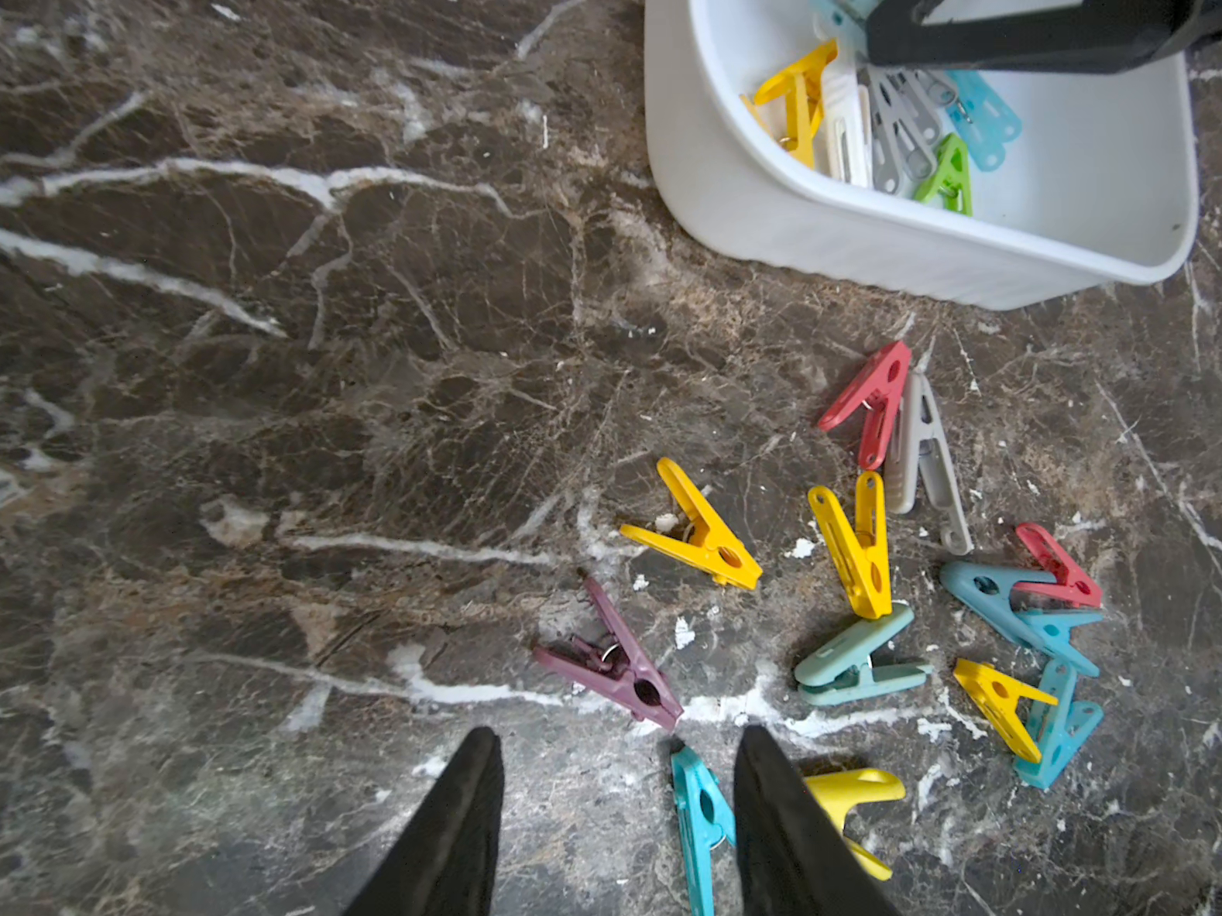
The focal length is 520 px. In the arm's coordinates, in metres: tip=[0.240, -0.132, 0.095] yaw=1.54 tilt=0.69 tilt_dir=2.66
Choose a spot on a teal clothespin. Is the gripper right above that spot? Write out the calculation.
Teal clothespin: pixel (1064, 724)
Spot straight below the gripper: (533, 665)
Offset right in the image ≈ 0.263 m
Offset up in the image ≈ -0.047 m
Image right, in the arm's axes = (cos(yaw), sin(yaw)) = (cos(1.54), sin(1.54)) = (0.031, 1.000)
Image up, in the arm's axes = (-sin(yaw), cos(yaw)) = (-1.000, 0.031)
Move = offset right × image right + offset up × image up = 0.263 × (0.031, 1.000) + (-0.047) × (-1.000, 0.031) = (0.055, 0.262) m
Target = tip + move = (0.240, -0.132) + (0.055, 0.262) = (0.295, 0.130) m
Length of the move = √(0.055² + 0.262²) = 0.268 m
Lined up (within 0.02 m)? 0.268 ≥ 0.02, so no
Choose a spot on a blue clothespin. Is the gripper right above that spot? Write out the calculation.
Blue clothespin: pixel (836, 675)
Spot straight below the gripper: (533, 665)
Offset right in the image ≈ 0.116 m
Offset up in the image ≈ -0.011 m
Image right, in the arm's axes = (cos(yaw), sin(yaw)) = (cos(1.54), sin(1.54)) = (0.031, 1.000)
Image up, in the arm's axes = (-sin(yaw), cos(yaw)) = (-1.000, 0.031)
Move = offset right × image right + offset up × image up = 0.116 × (0.031, 1.000) + (-0.011) × (-1.000, 0.031) = (0.015, 0.116) m
Target = tip + move = (0.240, -0.132) + (0.015, 0.116) = (0.255, -0.016) m
Length of the move = √(0.015² + 0.116²) = 0.117 m
Lined up (within 0.02 m)? 0.117 ≥ 0.02, so no
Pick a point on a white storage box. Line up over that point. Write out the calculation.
White storage box: pixel (1084, 207)
Spot straight below the gripper: (533, 665)
Offset right in the image ≈ 0.263 m
Offset up in the image ≈ 0.188 m
Image right, in the arm's axes = (cos(yaw), sin(yaw)) = (cos(1.54), sin(1.54)) = (0.031, 1.000)
Image up, in the arm's axes = (-sin(yaw), cos(yaw)) = (-1.000, 0.031)
Move = offset right × image right + offset up × image up = 0.263 × (0.031, 1.000) + 0.188 × (-1.000, 0.031) = (-0.180, 0.269) m
Target = tip + move = (0.240, -0.132) + (-0.180, 0.269) = (0.060, 0.137) m
Length of the move = √((-0.180)² + 0.269²) = 0.324 m
Lined up to begin with (within 0.02 m)? 0.324 ≥ 0.02, so no
